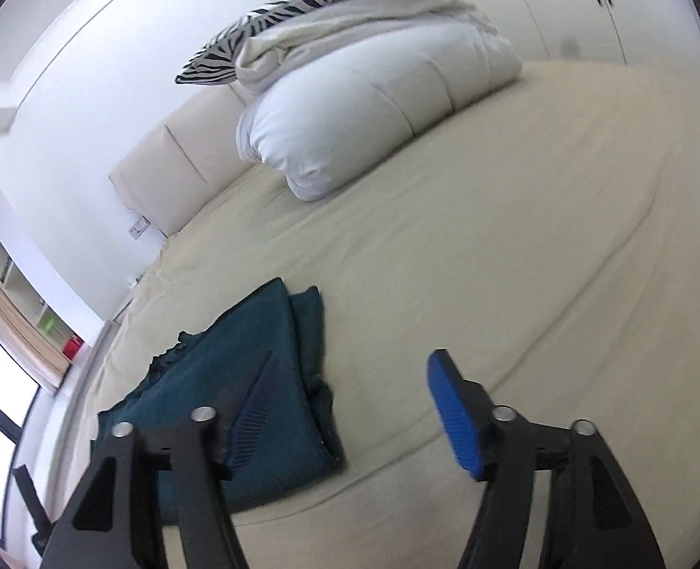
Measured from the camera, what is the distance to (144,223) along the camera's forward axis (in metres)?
1.547

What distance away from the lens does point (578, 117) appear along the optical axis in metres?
0.301

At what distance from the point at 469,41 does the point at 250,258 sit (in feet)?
2.118

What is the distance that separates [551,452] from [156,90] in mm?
2185

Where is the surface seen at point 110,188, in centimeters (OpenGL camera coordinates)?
(-163.4, 64.8, -148.2)

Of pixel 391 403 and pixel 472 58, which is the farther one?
pixel 472 58

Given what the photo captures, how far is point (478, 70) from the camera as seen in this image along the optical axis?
1.542 feet

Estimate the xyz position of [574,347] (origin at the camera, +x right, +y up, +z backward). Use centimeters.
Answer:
(13.3, -3.8, -13.8)

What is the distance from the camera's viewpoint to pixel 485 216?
0.263 metres

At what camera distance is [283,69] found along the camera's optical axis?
455mm

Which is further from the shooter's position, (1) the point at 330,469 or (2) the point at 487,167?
(2) the point at 487,167

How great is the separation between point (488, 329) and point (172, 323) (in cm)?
57.0

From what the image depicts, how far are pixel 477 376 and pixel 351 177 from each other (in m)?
0.439

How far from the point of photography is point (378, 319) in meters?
0.245

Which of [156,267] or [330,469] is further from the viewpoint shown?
[156,267]

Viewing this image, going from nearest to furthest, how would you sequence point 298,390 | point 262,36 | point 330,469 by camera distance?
point 330,469 < point 298,390 < point 262,36

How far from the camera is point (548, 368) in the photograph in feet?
0.463

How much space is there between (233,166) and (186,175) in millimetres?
291

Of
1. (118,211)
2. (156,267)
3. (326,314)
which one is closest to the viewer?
(326,314)

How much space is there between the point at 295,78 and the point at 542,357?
0.564 m

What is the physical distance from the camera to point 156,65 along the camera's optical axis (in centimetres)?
121.1

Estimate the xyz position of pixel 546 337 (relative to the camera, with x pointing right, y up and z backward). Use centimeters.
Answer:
(12.1, -3.3, -15.5)

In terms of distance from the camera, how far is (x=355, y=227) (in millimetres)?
379
